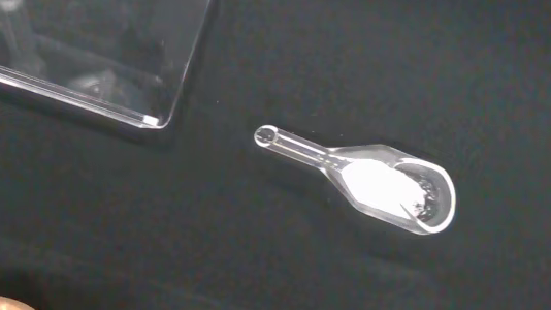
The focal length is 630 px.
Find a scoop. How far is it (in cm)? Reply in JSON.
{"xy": [364, 180], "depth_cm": 32.2}
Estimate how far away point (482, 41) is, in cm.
36.7
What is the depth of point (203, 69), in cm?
32.7
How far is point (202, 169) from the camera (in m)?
0.31
